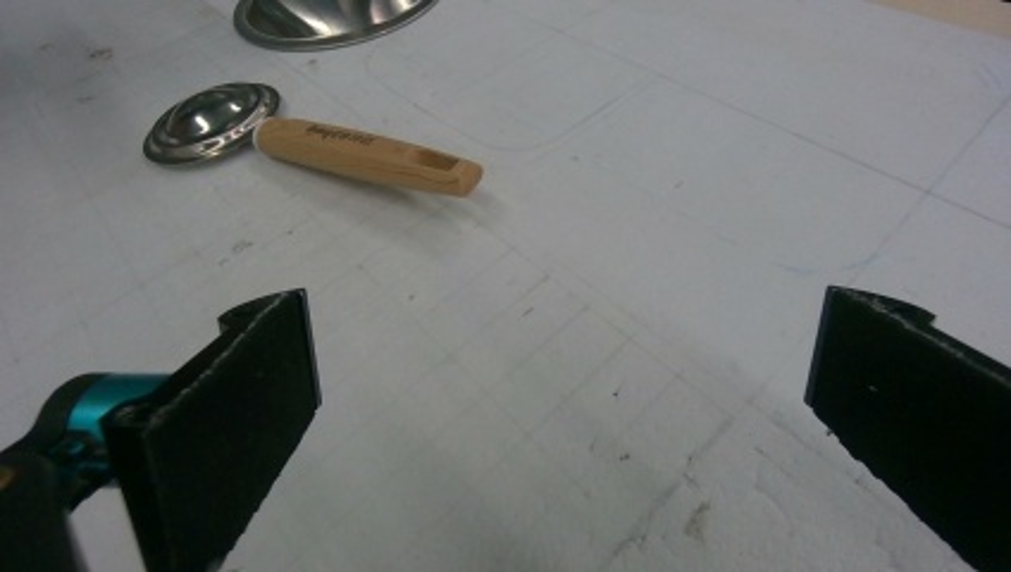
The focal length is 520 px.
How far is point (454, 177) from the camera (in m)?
0.19
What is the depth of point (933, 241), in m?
0.19
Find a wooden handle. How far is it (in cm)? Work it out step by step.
Position in the image: (346, 151)
Opposite edges: (362, 180), (373, 133)
Span in pixels = √((373 - 362)² + (180 - 133)²) = 48 px
True span ≈ 2.0 cm
Depth = focal length · true span / span in pixels = 520 · 2.0 / 48 = 21.7 cm
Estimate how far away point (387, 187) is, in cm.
23.2
